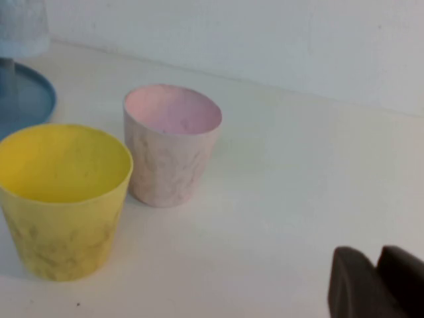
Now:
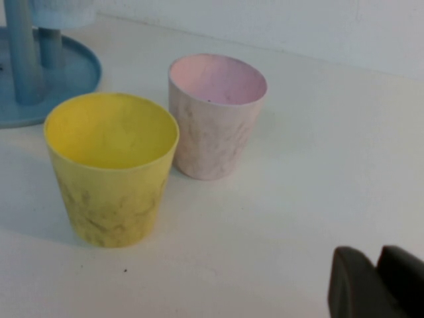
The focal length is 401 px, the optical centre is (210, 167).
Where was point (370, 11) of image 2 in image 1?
[319, 43]
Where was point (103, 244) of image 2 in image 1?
[54, 278]
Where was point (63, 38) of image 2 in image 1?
[16, 65]
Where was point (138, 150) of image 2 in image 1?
[91, 180]
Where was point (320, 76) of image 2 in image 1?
[274, 103]
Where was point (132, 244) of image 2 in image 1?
[85, 278]
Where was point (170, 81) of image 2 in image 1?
[125, 112]
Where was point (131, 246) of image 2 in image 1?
[84, 279]
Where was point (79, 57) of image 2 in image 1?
[33, 84]
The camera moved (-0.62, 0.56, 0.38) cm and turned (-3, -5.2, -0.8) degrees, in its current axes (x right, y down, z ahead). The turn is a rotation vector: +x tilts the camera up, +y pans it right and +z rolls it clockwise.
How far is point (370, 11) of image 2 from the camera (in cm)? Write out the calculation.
Same point in image 1: (319, 43)
Lens distortion: small
Without the rotation = (319, 43) rotated by (3, 5.2, 0.8) degrees = (364, 17)
Disparity in x = 364 - 370 = -6 px, too small to triangulate
Depth ~ 54.1 cm
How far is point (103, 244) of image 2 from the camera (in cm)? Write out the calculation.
Same point in image 1: (54, 278)
Lens distortion: small
Without the rotation = (54, 278) rotated by (3, 5.2, 0.8) degrees = (95, 251)
Disparity in x = 95 - 103 = -8 px, too small to triangulate
Depth ~ 27.8 cm
